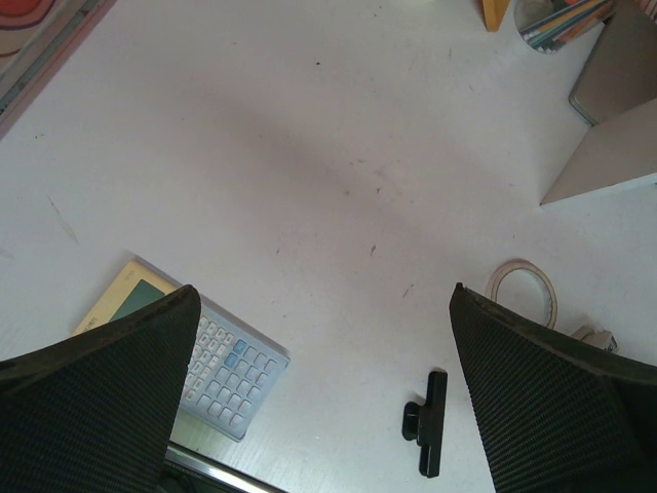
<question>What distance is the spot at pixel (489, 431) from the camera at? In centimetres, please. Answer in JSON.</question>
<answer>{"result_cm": 11.5}</answer>
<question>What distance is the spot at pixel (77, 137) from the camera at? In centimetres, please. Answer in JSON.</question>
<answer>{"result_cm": 34.3}</answer>
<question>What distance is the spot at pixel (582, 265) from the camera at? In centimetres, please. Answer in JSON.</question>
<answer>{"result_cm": 49.2}</answer>
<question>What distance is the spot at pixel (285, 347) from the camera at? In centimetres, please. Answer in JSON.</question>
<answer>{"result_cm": 37.2}</answer>
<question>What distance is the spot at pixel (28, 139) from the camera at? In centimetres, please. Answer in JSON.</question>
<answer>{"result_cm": 33.2}</answer>
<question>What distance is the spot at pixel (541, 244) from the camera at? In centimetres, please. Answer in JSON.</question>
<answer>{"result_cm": 47.6}</answer>
